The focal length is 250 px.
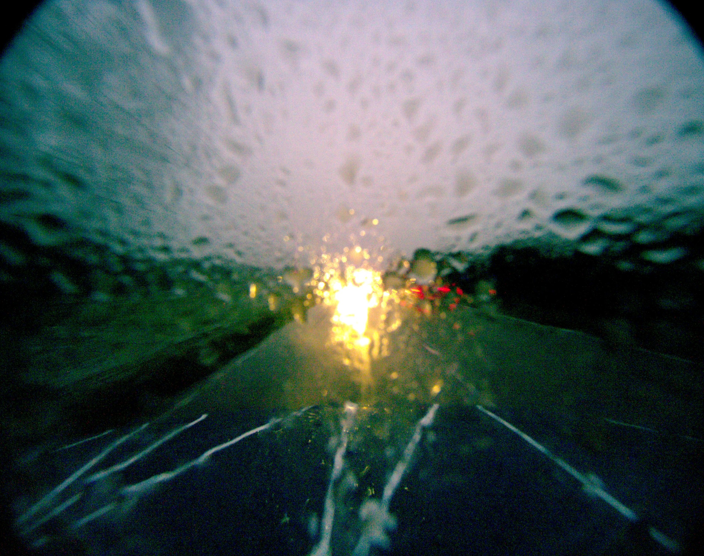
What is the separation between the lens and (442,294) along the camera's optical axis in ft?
32.8

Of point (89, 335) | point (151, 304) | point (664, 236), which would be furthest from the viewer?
point (151, 304)

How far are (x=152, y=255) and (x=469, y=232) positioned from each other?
32.7ft

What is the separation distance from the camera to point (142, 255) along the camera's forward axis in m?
8.49

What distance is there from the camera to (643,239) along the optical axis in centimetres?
1076

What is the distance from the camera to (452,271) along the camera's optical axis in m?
24.6

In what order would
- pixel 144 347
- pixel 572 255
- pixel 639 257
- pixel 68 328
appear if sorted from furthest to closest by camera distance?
pixel 68 328, pixel 144 347, pixel 572 255, pixel 639 257

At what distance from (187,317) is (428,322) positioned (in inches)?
1458

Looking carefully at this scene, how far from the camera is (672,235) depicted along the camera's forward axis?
34.1 ft

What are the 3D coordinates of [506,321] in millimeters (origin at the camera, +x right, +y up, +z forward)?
(5430, -1452, 8782)

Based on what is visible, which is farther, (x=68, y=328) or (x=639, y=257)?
(x=68, y=328)

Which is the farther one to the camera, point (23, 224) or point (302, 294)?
point (302, 294)

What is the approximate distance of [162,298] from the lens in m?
69.9

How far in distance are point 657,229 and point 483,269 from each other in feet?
34.3

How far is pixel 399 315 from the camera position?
11.0 m

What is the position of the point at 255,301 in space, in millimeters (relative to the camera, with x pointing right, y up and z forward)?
(-23477, -4901, 59273)

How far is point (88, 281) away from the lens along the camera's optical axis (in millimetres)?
6617

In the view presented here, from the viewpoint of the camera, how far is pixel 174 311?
41.9m

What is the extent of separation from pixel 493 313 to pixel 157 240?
1289 centimetres

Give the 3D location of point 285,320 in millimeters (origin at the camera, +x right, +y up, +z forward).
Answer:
(-2775, -1625, 10027)

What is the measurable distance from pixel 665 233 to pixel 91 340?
1473 inches

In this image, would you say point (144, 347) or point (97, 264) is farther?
point (144, 347)

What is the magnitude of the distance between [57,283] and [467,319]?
11.7 meters
